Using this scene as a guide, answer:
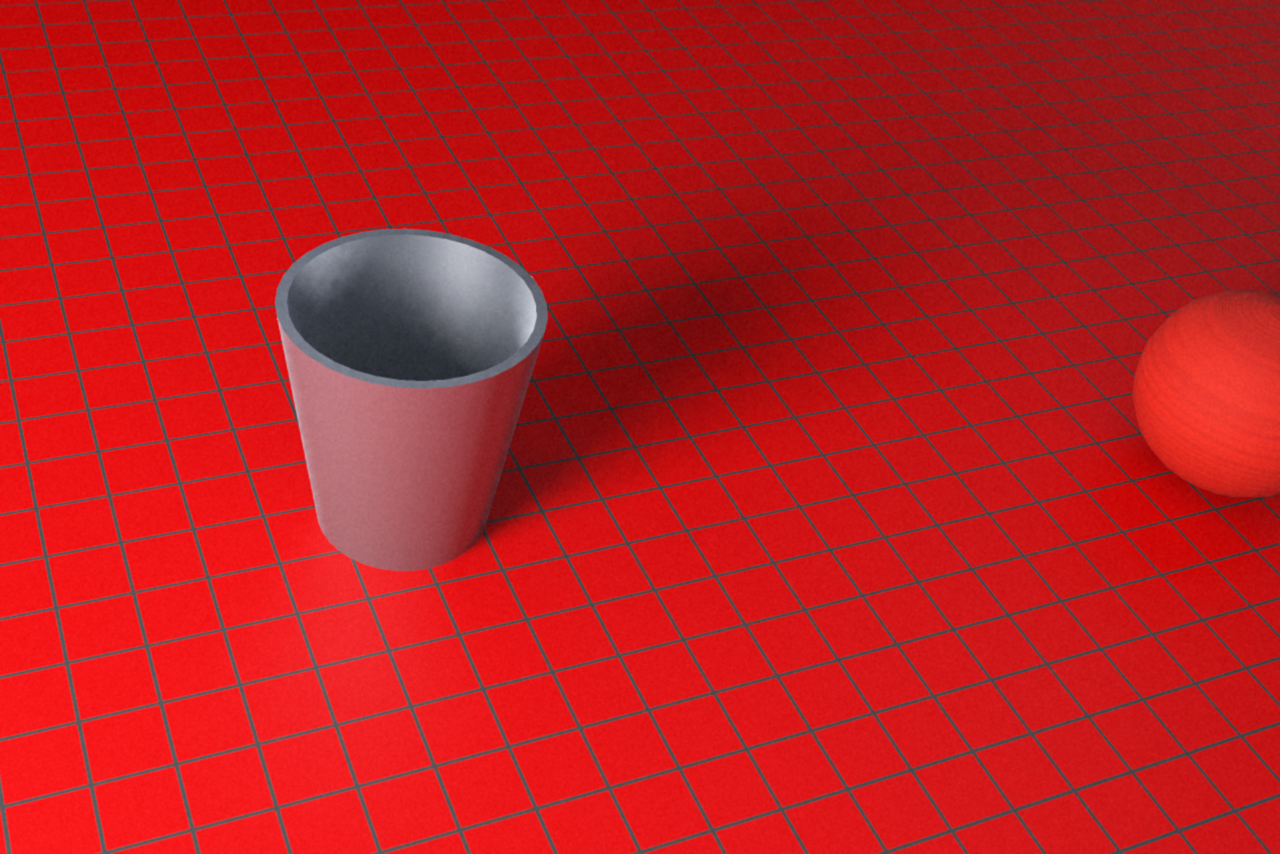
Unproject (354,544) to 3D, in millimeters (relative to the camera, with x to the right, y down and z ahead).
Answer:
(-80, 33, 418)

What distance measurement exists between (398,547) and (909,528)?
0.16 meters

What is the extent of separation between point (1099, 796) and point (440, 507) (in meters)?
0.19

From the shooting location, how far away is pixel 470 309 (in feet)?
1.40

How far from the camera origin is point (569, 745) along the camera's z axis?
38.5 centimetres

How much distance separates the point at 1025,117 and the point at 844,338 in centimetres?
22.1

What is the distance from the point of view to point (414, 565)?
0.42 metres

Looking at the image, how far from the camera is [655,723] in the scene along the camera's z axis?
0.39 m

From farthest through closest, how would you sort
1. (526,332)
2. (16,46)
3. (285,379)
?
(16,46)
(285,379)
(526,332)

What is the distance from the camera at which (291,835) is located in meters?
0.35

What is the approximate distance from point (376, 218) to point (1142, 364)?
0.913 ft

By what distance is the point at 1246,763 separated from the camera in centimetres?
41.3

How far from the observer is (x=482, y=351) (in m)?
0.43

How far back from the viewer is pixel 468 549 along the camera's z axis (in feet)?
1.42

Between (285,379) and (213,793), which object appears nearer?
(213,793)

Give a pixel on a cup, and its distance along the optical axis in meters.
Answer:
[406,437], 0.381 meters

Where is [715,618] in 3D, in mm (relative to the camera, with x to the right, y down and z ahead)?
(22, 55, 426)

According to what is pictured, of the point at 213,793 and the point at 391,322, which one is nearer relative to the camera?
the point at 213,793
